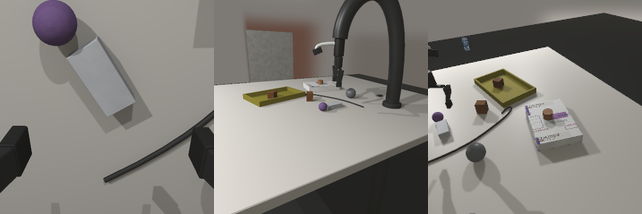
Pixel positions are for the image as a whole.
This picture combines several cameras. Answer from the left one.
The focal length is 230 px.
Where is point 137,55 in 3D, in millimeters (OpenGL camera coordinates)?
(31, 54, -241)

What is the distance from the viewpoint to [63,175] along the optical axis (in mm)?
311

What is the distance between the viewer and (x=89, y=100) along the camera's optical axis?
26.4 centimetres

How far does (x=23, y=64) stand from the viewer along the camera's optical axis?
0.807 feet

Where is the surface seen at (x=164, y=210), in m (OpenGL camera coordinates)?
(0.083, -0.148, -0.338)

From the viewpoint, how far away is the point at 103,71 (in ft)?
0.742

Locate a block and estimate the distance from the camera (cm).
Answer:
(101, 76), 22.8 cm

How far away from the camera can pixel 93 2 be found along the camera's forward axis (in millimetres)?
219

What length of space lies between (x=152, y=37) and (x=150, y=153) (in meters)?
0.144

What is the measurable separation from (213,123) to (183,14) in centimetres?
13.1

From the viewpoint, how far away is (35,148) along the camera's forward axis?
11.51 inches

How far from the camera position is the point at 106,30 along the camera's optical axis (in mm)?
230

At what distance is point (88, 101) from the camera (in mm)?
264

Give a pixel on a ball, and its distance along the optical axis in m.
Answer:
[54,23], 0.190 m
